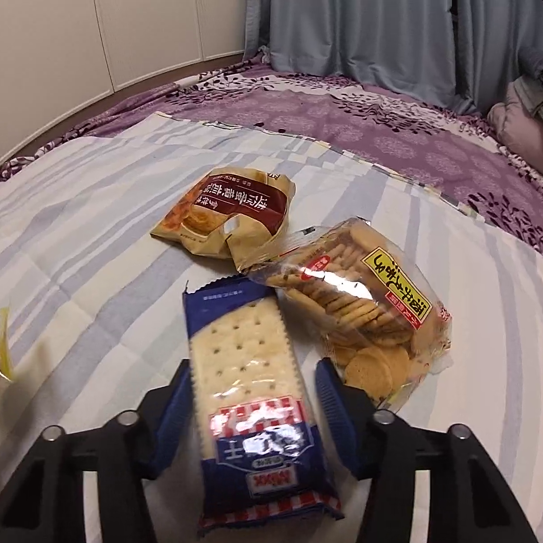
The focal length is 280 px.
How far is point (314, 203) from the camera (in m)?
0.223
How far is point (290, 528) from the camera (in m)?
0.081
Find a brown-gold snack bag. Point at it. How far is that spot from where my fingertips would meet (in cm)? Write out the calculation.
Where the fingertips would meet: pixel (258, 369), depth ≈ 12.9 cm
Brown-gold snack bag: pixel (233, 210), depth ≈ 16.4 cm
Ahead = object depth - fingertip depth = 16.4 - 12.9 = 3.5 cm
Right of the fingertips ≈ -1.5 cm
Down from the fingertips ≈ -8.8 cm
Total distance = √(ahead² + right² + down²) = √(3.5² + (-1.5)² + (-8.8)²) = 9.6 cm
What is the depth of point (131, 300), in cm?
15.6
